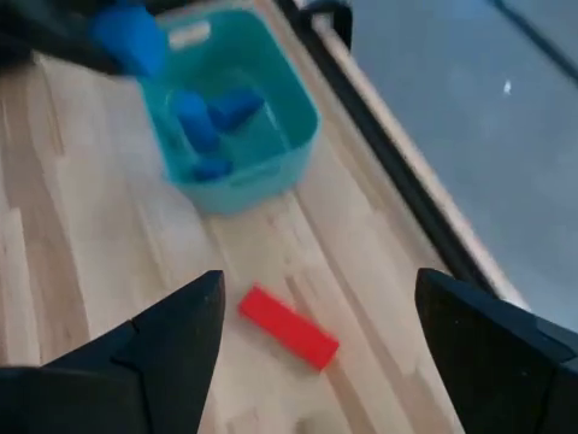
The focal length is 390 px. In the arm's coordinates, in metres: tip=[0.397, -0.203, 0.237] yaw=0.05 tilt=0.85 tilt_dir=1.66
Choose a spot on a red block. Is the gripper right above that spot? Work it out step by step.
Red block: pixel (289, 326)
Spot straight below the gripper: (313, 377)
Error right in the picture ≈ -0.019 m
Error up in the picture ≈ 0.039 m
Picture right, in the arm's axes = (cos(yaw), sin(yaw)) = (cos(0.05), sin(0.05)) = (0.999, 0.050)
Picture up, in the arm's axes = (-sin(yaw), cos(yaw)) = (-0.050, 0.999)
Move = error right · picture right + error up · picture up = -0.019 · (0.999, 0.050) + 0.039 · (-0.050, 0.999) = (-0.021, 0.038) m
Target = tip + move = (0.397, -0.203) + (-0.021, 0.038) = (0.376, -0.165) m
Length of the move = √((-0.021)² + 0.038²) = 0.043 m
Lined up (within 0.02 m)? 0.043 ≥ 0.02, so no
